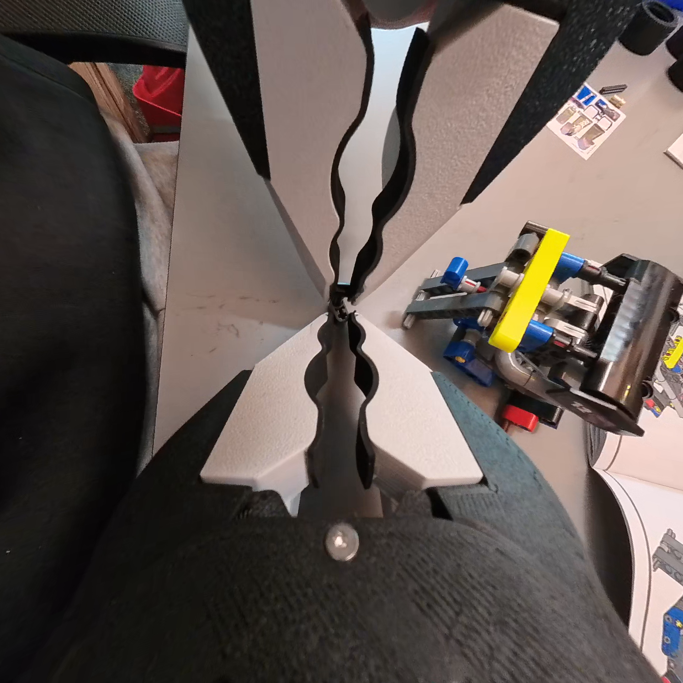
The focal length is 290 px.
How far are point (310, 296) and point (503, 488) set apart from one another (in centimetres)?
12.2

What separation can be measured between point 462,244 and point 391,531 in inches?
7.08

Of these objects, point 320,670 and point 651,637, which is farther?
point 651,637

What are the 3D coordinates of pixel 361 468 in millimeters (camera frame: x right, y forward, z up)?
(8, 121, -54)

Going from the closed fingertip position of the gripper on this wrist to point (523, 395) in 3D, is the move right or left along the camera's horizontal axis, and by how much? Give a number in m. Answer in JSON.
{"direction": "right", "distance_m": 0.096}

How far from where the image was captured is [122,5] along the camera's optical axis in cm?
23.3

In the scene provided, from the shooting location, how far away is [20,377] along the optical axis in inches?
4.67

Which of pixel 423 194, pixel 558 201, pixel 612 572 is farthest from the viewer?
pixel 558 201

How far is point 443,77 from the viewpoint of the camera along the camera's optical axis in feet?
0.22

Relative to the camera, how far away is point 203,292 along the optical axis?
14.7 centimetres

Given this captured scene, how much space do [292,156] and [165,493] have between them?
8.8 cm

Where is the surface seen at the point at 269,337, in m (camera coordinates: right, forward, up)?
(-0.037, 0.147, 0.002)

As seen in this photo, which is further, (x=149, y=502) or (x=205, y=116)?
(x=205, y=116)

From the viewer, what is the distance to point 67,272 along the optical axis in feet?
0.45

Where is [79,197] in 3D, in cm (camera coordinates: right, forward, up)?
(-13.8, 15.1, 7.6)

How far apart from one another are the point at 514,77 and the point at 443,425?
0.08 m

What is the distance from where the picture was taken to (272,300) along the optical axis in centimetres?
15.3

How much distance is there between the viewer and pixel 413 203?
90 millimetres

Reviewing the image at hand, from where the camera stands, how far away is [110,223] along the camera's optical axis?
0.16 meters

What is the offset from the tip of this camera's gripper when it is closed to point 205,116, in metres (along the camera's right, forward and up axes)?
(-0.084, 0.024, 0.124)

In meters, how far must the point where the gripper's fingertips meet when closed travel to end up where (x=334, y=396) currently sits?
0.04

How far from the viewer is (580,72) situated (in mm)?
65

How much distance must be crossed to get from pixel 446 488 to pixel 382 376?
38mm

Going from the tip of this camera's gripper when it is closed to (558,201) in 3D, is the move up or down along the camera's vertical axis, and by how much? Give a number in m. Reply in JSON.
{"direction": "up", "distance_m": 0.089}

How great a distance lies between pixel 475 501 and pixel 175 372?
0.430 ft

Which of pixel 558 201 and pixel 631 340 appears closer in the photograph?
pixel 631 340

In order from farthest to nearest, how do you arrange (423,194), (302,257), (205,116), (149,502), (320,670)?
(205,116)
(302,257)
(423,194)
(149,502)
(320,670)
